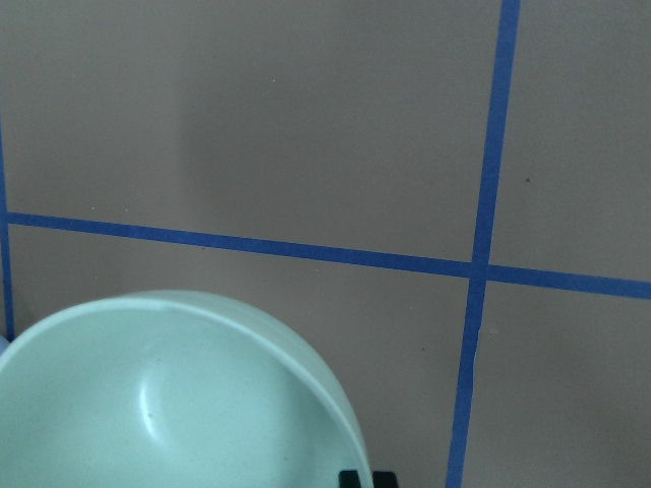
In camera coordinates, the spot at pixel (430,463) has a depth of 32 cm.
Of the spot at pixel (40,119) and the spot at pixel (268,425), the one farther from the camera is the spot at pixel (40,119).
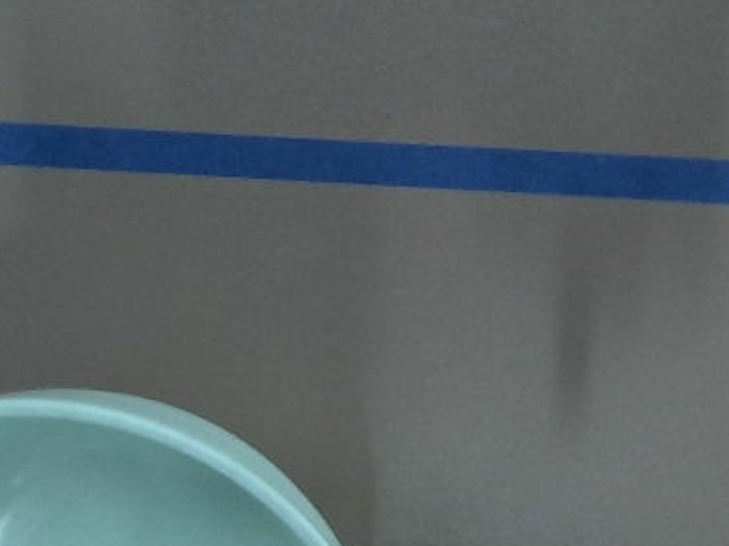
In camera coordinates, the spot at pixel (412,460) has a depth of 22 cm.
